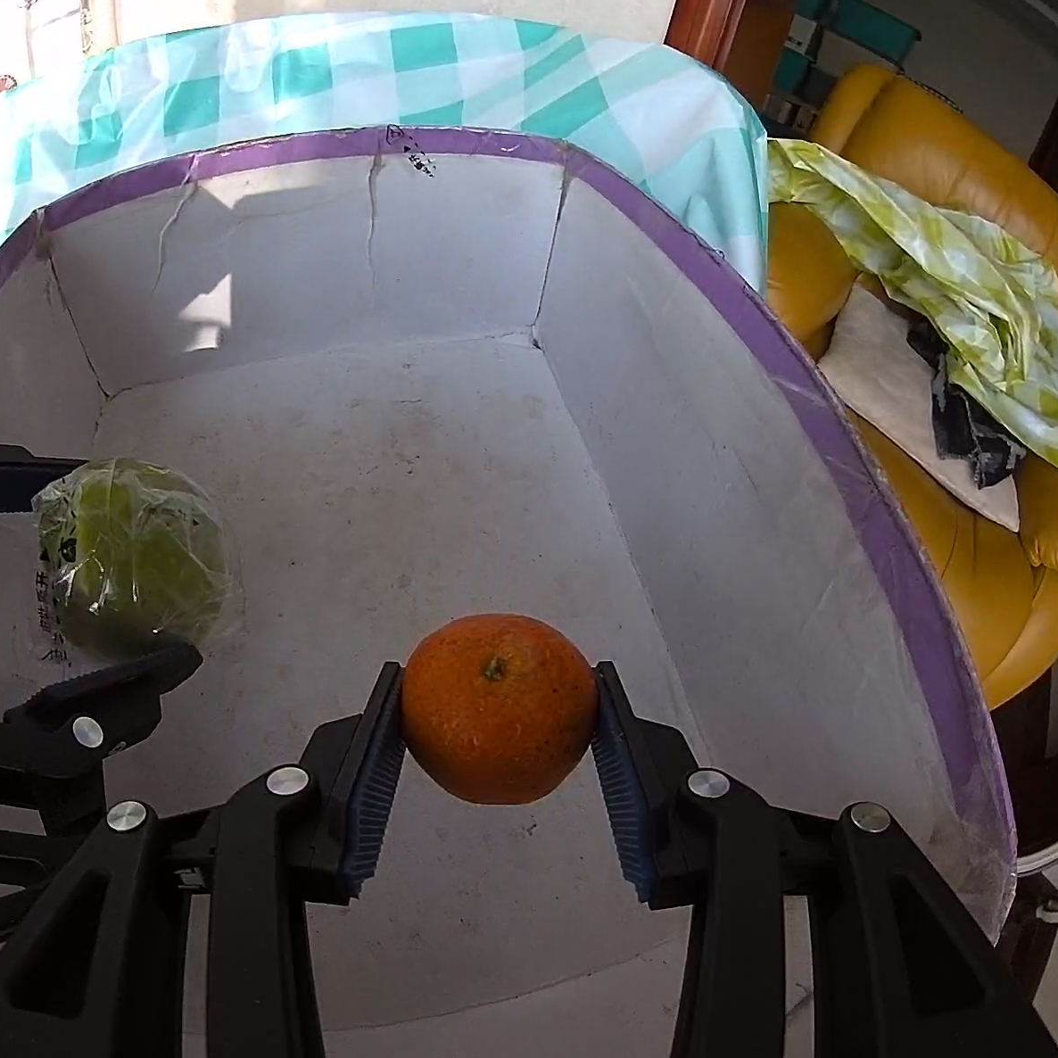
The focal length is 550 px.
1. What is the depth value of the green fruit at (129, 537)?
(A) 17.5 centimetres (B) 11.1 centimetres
(B) 11.1 centimetres
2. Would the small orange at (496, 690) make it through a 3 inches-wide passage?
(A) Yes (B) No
(A) Yes
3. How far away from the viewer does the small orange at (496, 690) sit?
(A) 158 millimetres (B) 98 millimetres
(B) 98 millimetres
